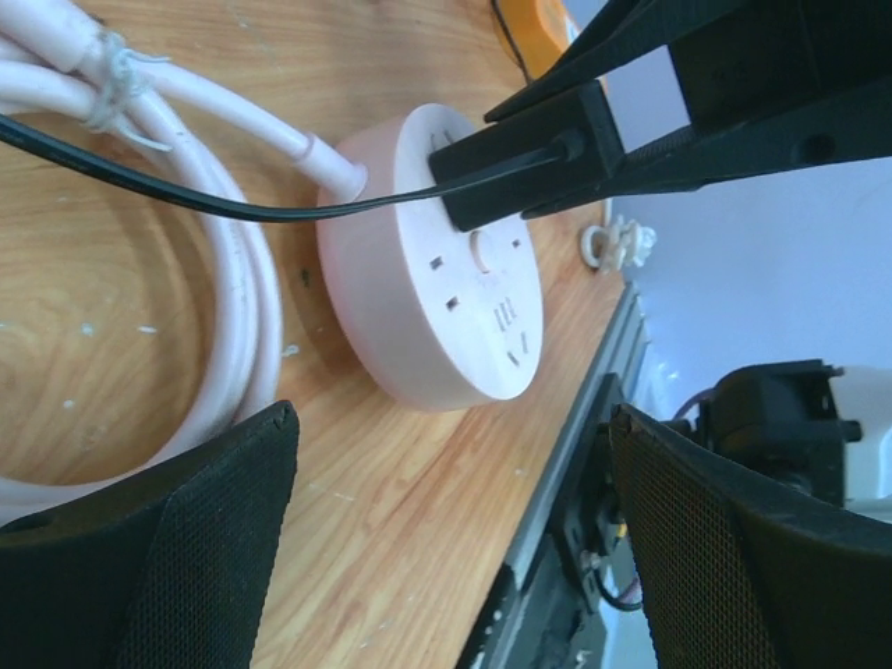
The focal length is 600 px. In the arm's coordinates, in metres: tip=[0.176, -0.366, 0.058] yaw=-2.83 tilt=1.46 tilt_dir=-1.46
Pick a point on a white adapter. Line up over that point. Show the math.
White adapter: pixel (432, 285)
Spot straight below the gripper: (294, 443)
Offset right in the picture ≈ -0.002 m
Offset up in the picture ≈ 0.039 m
Picture right, in the arm's axes = (cos(yaw), sin(yaw)) = (cos(-2.83), sin(-2.83)) = (-0.952, -0.307)
Picture up, in the arm's axes = (-sin(yaw), cos(yaw)) = (0.307, -0.952)
Move = offset right · picture right + offset up · picture up = -0.002 · (-0.952, -0.307) + 0.039 · (0.307, -0.952) = (0.014, -0.037) m
New position = tip + move = (0.176, -0.366) + (0.014, -0.037) = (0.190, -0.403) m
Distance to move = √(0.014² + (-0.037)²) = 0.040 m
Lined up to begin with (within 0.02 m)? 0.040 ≥ 0.02, so no
